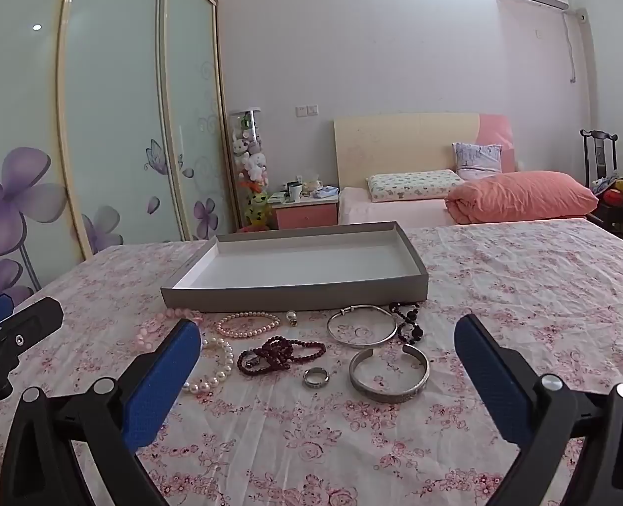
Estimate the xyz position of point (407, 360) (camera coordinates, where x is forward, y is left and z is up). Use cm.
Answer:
(25.0, -8.3, -9.6)

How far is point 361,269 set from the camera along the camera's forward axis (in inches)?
16.83

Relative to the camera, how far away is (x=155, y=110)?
1408 mm

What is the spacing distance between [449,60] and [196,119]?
2.00 metres

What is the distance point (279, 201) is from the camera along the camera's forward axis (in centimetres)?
216.0

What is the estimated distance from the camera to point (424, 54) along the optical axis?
1.94 metres

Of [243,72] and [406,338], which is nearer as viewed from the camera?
[406,338]

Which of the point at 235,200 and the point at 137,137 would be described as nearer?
the point at 137,137

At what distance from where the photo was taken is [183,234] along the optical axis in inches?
68.35

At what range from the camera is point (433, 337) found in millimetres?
272

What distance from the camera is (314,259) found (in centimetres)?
47.7

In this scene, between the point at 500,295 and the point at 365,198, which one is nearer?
the point at 500,295

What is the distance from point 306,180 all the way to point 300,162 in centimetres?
15.0

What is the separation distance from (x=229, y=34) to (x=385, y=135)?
5.168ft

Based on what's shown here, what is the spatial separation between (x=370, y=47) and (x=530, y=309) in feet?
7.83

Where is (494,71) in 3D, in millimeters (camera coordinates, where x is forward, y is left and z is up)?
(1890, -1519, 1498)

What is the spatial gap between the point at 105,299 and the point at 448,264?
531 mm

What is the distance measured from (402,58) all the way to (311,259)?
88.68 inches

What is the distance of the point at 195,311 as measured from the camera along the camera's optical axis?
0.35m

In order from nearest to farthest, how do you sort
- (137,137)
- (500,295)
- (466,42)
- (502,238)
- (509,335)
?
(509,335), (500,295), (502,238), (137,137), (466,42)

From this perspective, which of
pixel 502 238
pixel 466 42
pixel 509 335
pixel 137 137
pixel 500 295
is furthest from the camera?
pixel 466 42

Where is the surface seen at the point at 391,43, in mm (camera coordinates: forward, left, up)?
(1937, -617, 1635)

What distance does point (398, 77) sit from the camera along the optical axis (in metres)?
2.04
